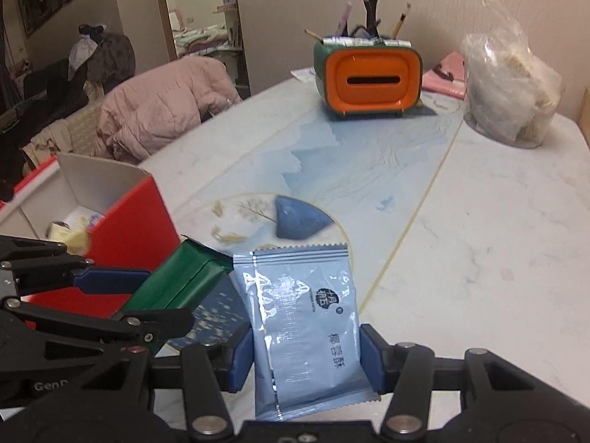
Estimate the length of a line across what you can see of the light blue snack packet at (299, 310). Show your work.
Real size ≈ 7.5 cm
Edge pixels: (287, 247), (318, 411)
Size in pixels = √((318 - 287)² + (411 - 247)²) = 167 px
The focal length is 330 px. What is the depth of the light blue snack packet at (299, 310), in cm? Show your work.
Depth = focal length × real size / size in pixels = 330 × 7.5 / 167 = 14.8 cm
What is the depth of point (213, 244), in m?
0.38
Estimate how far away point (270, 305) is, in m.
0.14
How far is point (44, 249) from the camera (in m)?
0.16
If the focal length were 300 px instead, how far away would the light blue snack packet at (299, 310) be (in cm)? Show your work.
Depth = focal length × real size / size in pixels = 300 × 7.5 / 167 = 13.5 cm
